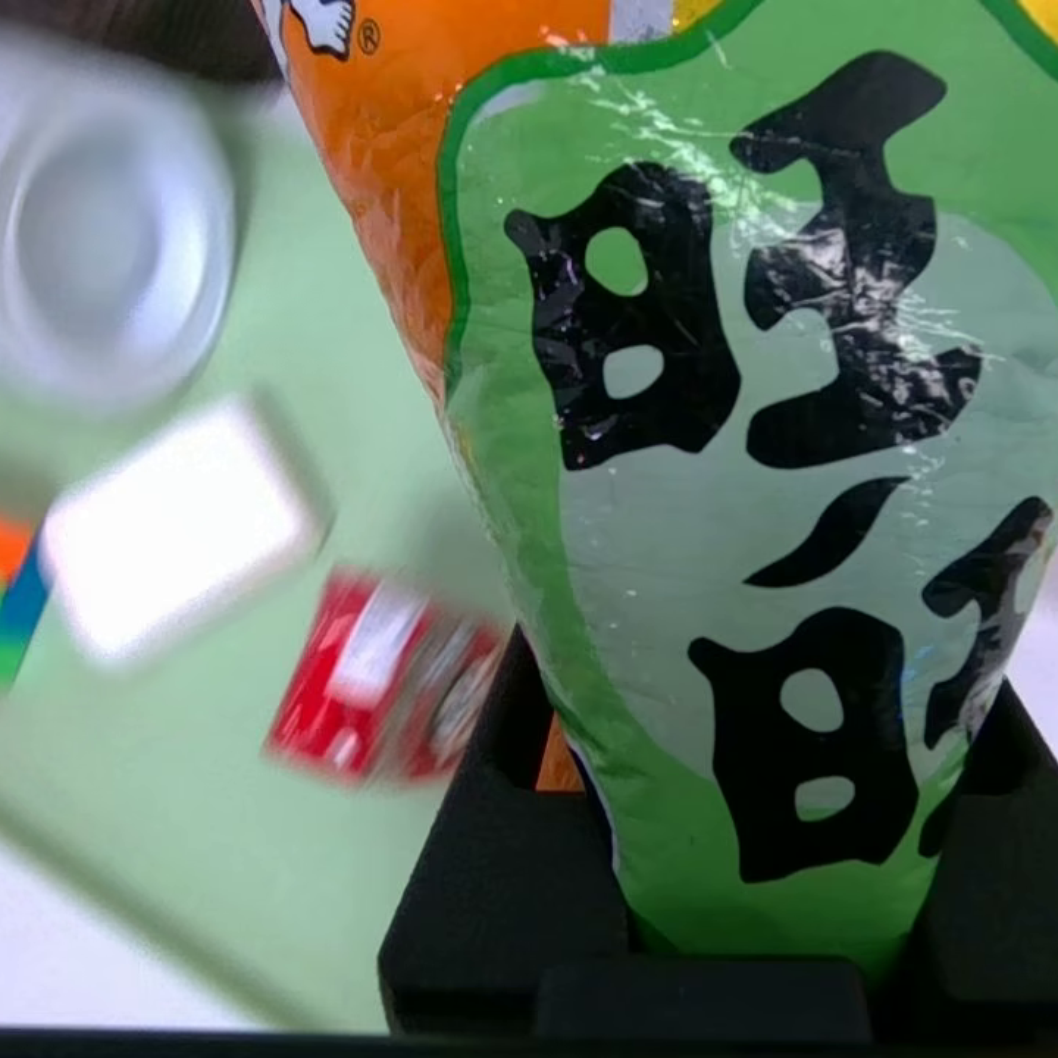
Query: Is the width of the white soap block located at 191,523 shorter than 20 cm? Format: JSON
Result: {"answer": true}
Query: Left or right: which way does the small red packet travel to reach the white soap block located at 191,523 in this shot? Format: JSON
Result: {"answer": "left"}
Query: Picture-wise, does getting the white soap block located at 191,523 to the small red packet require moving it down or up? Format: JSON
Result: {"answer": "down"}
